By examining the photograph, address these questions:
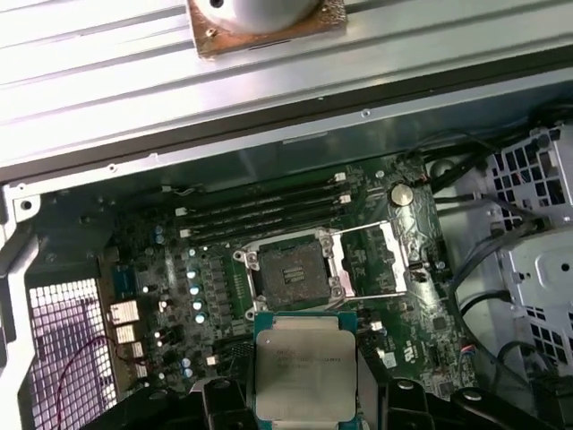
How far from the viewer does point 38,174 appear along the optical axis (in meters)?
0.188

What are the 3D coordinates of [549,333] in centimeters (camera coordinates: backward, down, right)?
(-30.4, 9.9, 22.9)

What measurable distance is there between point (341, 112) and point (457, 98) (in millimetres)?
61

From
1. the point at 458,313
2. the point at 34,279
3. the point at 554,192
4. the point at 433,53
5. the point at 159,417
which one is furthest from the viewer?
the point at 433,53

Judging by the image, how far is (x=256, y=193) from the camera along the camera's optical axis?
1.096 ft

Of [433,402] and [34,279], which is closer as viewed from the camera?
[433,402]

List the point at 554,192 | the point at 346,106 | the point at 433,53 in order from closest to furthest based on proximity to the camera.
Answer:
the point at 346,106
the point at 554,192
the point at 433,53

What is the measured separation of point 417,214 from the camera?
1.087 ft

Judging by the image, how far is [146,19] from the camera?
0.369 metres

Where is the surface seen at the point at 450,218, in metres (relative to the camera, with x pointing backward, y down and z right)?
(-0.345, -0.001, 0.162)

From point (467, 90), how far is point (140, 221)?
0.938 feet

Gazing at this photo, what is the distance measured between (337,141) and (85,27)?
12.20 inches

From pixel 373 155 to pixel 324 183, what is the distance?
0.053m

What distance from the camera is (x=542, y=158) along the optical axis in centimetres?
26.9

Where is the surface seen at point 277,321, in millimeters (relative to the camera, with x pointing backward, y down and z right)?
(-154, 44, -3)

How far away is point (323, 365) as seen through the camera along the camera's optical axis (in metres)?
0.149

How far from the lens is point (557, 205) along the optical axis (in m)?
0.265

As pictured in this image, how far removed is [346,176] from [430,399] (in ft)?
0.814

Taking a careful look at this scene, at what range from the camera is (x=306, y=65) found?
1.185 feet

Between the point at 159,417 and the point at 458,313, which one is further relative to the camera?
the point at 458,313

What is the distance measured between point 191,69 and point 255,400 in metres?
0.326

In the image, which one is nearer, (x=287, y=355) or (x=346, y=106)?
(x=287, y=355)

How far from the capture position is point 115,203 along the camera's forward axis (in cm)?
28.6
